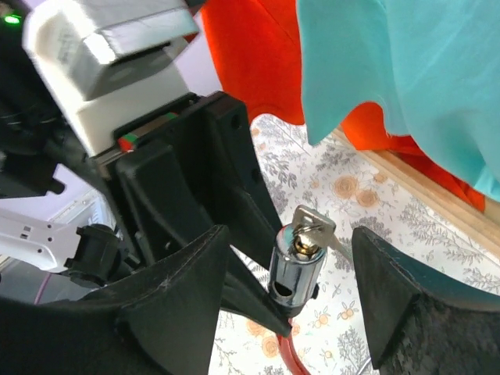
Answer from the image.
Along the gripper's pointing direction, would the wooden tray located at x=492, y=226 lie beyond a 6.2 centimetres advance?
Yes.
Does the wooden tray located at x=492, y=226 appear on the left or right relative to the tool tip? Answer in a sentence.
The wooden tray located at x=492, y=226 is positioned to the gripper's right.
